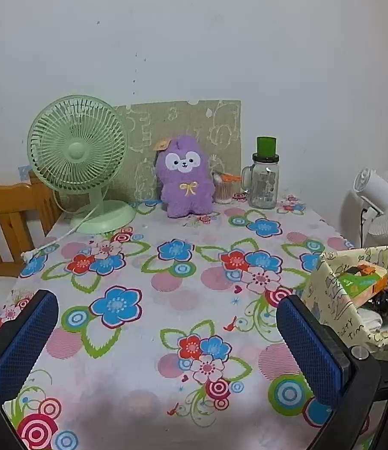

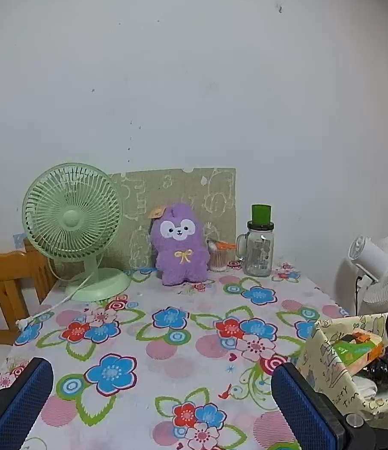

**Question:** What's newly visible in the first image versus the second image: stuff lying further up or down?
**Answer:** down

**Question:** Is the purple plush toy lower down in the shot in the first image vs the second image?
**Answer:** no

